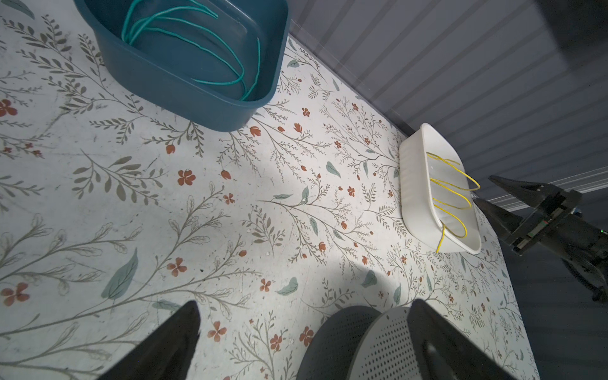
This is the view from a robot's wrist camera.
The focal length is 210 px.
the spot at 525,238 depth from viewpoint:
33 centimeters
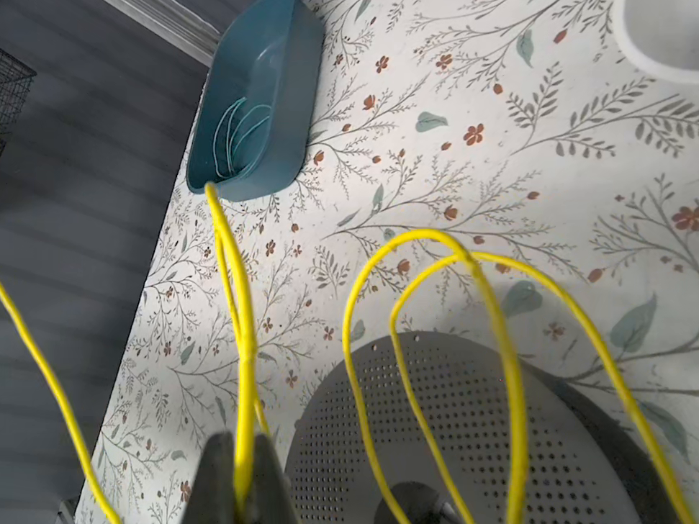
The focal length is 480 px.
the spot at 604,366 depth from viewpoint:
31 centimeters
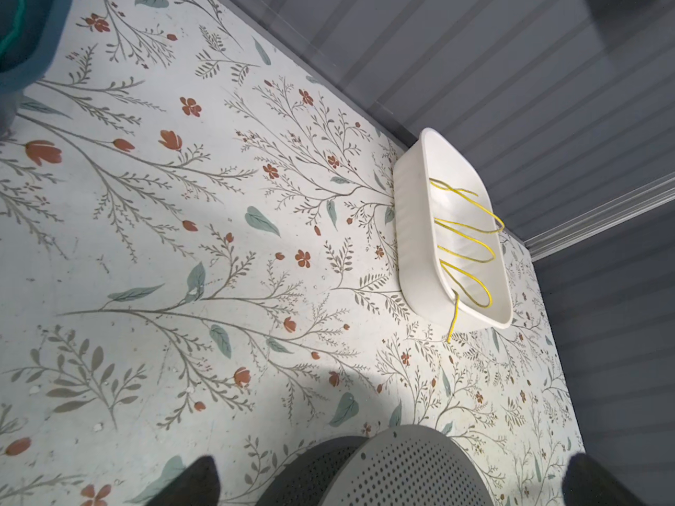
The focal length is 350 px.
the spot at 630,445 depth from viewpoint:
55 centimeters
